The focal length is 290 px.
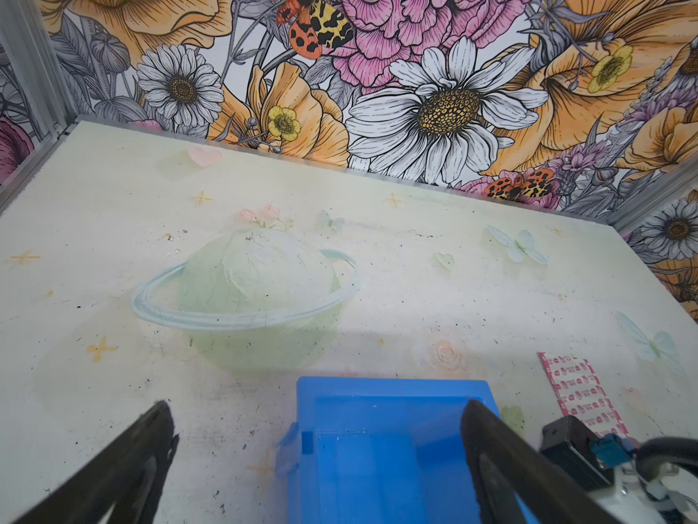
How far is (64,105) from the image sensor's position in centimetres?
41.1

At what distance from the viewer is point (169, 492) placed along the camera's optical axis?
22.2cm

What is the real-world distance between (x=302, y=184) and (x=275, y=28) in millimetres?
207

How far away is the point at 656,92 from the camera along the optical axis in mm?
549

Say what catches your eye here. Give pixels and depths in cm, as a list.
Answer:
- pink patterned packet [576, 389]: 42.2 cm

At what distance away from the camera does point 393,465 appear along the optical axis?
289 mm

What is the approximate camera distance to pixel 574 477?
22.2 cm

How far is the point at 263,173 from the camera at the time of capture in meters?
0.469

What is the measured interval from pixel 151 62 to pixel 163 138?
10.0cm

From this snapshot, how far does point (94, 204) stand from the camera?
1.104ft

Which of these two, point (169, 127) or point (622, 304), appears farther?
point (622, 304)

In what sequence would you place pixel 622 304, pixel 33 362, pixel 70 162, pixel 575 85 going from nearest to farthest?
pixel 33 362, pixel 70 162, pixel 575 85, pixel 622 304

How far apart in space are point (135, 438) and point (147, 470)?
0.039 feet

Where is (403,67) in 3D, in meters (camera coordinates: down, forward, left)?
(-0.283, 0.460, -0.082)

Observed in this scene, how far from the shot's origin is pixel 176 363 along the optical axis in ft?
0.894

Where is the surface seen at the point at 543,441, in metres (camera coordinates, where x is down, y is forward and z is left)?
(0.120, 0.231, -0.138)

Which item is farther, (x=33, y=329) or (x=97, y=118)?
(x=97, y=118)

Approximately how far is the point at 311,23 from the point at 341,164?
0.224m
